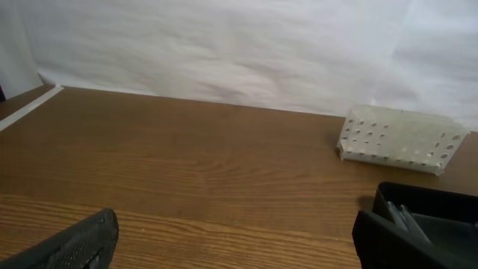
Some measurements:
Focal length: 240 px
length estimate for the rack located at (x=399, y=140)	199 millimetres.
gripper opening for the rack located at (x=399, y=140)	106 millimetres.
camera-to-rack located at (x=399, y=140) distance	440 millimetres.
